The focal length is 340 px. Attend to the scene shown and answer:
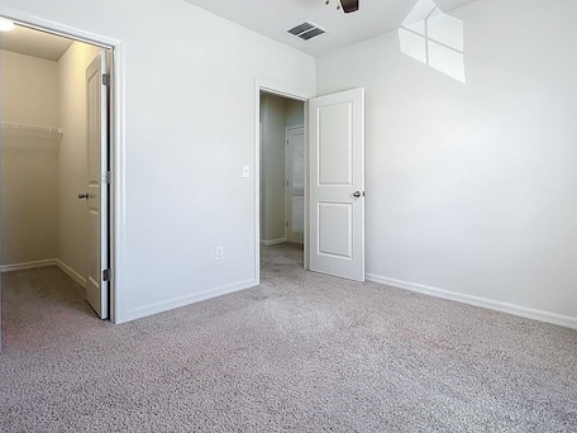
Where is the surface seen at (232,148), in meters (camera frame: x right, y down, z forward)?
(-0.52, -0.65, 3.19)

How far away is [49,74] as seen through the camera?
4.37 metres

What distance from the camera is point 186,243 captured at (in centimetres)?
298

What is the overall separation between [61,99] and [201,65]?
2.38 m

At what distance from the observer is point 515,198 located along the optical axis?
2.47m

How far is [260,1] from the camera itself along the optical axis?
267 cm

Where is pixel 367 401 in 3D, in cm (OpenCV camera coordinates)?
(38, 86, 163)

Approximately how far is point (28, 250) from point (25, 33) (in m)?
2.49

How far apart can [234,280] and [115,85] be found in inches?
75.8

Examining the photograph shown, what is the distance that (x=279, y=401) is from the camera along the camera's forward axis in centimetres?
166

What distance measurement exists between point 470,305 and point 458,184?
1.03m

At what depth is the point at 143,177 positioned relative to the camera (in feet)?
8.81

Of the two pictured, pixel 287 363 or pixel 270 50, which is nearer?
pixel 287 363

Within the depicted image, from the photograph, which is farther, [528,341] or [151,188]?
[151,188]

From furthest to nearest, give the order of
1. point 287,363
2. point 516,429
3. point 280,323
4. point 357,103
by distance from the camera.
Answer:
point 357,103, point 280,323, point 287,363, point 516,429

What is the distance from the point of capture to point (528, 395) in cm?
160

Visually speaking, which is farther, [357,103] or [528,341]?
[357,103]

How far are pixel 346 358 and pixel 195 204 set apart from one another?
1771mm

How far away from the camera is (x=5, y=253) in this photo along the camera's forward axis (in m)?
4.34

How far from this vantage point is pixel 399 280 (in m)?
3.32

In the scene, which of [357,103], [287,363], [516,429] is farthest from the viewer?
[357,103]

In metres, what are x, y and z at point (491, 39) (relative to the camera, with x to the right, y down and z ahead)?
(1.65, -1.44, 2.46)

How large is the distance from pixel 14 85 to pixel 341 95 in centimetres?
386
